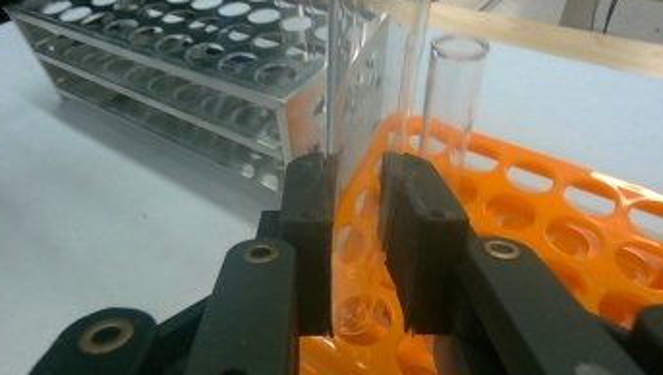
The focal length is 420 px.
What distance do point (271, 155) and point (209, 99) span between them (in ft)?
0.169

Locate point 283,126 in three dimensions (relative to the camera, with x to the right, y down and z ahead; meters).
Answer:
(-0.021, -0.027, 0.184)

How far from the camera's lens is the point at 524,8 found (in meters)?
1.947

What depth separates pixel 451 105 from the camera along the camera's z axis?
0.120 meters

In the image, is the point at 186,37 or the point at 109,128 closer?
the point at 186,37

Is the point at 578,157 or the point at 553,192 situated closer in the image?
the point at 553,192

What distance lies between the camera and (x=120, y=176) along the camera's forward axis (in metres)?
0.260

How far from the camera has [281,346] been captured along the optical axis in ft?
0.175

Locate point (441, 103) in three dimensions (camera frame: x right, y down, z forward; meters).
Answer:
(0.032, -0.024, 0.121)

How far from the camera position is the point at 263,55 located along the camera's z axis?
20.4cm

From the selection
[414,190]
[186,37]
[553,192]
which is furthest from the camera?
[186,37]

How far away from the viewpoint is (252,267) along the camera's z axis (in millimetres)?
70

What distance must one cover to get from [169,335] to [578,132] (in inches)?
10.82

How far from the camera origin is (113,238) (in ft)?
0.735

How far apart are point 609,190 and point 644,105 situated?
164 millimetres

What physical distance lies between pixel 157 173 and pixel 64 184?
0.188ft

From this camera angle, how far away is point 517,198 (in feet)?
0.532
